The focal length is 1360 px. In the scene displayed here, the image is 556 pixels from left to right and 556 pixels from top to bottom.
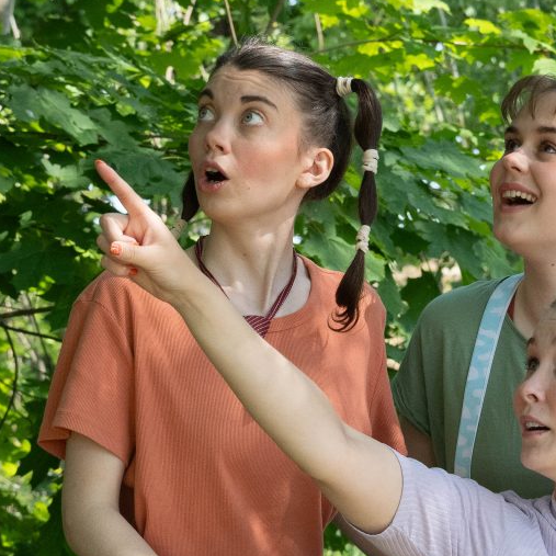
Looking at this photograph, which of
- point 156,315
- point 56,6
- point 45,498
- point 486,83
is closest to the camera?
point 156,315

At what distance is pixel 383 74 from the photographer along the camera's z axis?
455 cm

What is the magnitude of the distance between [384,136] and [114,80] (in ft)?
2.31

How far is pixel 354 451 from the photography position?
6.17 ft

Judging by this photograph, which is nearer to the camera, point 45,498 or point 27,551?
point 27,551

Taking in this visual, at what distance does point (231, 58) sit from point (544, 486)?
930 mm

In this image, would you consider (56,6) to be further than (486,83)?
No

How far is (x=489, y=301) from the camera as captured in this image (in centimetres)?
249

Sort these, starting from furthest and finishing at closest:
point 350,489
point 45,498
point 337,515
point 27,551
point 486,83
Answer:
point 486,83
point 45,498
point 27,551
point 337,515
point 350,489

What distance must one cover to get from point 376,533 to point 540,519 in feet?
0.84

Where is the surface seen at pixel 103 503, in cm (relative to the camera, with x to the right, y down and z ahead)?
(-27, 35, 212)

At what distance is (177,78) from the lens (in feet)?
15.0

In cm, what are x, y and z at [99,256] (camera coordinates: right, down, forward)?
(-45, -5, 343)

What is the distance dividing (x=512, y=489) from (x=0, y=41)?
2.13 metres

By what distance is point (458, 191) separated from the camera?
3.54 m

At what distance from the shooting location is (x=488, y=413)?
241 cm

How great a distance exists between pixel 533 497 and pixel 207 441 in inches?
24.2

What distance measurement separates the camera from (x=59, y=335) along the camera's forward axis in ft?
13.5

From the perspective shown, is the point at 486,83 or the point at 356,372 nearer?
the point at 356,372

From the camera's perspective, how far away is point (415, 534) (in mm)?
1928

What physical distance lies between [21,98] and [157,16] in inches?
157

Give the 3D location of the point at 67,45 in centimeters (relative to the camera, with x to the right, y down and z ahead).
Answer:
(-68, -75, 451)

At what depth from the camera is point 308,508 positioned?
2.23 m
